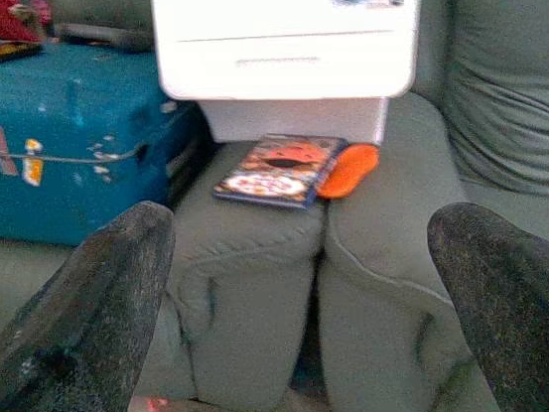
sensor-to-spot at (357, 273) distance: 50.3 cm.
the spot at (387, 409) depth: 70.3 cm.
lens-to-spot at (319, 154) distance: 60.2 cm.
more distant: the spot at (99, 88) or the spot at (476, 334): The spot at (99, 88).
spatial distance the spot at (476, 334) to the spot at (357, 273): 42.7 cm.
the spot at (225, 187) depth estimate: 55.4 cm.
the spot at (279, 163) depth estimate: 59.2 cm.
